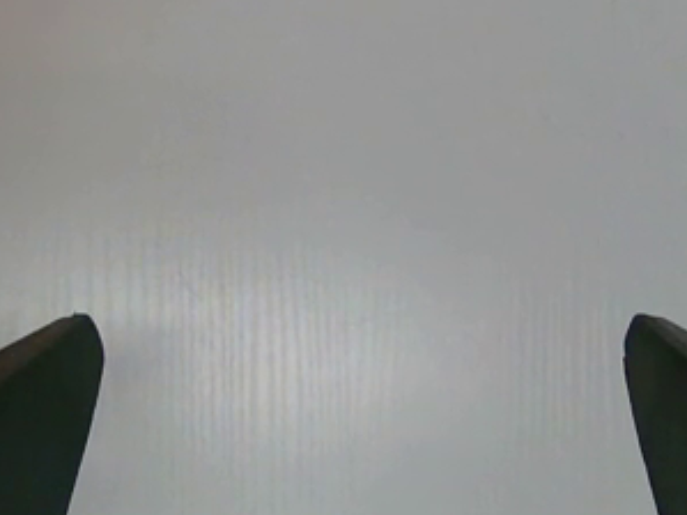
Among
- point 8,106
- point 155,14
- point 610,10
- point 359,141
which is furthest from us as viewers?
point 610,10

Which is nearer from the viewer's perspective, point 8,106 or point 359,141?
point 8,106

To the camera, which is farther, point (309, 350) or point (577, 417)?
point (577, 417)

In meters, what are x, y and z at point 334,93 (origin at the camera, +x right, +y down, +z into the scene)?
(-0.006, -0.060, 0.328)

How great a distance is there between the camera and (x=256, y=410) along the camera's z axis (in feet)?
1.012

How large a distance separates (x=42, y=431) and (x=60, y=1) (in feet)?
0.675

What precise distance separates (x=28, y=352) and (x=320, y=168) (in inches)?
8.14

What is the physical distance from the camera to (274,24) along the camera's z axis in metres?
0.321

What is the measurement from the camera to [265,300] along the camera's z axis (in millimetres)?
312

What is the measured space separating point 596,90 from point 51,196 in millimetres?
225

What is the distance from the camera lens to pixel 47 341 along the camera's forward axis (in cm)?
13.1

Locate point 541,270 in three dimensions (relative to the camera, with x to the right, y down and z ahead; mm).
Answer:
(77, 5, 359)

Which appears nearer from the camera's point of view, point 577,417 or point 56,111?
point 56,111

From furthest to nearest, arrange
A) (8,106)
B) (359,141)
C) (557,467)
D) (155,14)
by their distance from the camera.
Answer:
1. (557,467)
2. (359,141)
3. (155,14)
4. (8,106)

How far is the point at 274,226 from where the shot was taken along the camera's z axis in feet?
1.036

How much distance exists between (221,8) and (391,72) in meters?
0.068

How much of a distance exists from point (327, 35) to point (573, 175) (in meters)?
0.119

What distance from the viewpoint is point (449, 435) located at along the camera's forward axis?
1.108 feet

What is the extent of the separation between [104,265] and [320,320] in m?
0.077

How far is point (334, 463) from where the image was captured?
0.318m

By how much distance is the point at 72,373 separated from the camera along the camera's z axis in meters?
0.138

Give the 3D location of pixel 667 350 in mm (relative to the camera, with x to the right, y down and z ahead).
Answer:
(46, 14, 129)

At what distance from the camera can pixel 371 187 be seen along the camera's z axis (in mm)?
332
